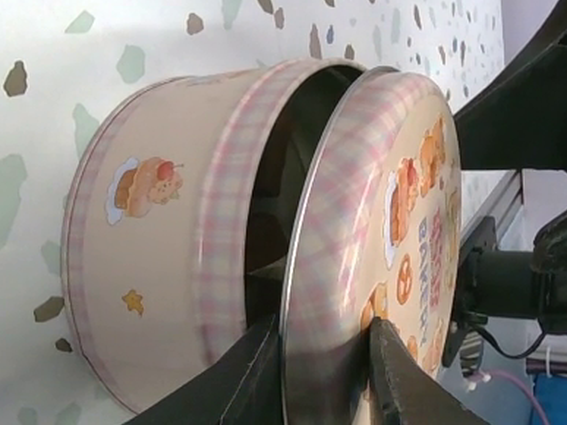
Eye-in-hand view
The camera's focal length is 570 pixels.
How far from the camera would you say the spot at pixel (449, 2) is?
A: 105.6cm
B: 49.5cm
B

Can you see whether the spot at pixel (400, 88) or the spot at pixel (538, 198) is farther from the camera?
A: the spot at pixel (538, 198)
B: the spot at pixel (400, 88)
A

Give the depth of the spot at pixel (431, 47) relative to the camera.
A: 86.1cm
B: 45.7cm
B

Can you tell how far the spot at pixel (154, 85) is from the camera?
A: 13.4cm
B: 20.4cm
B

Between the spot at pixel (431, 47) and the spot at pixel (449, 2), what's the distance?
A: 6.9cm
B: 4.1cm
A

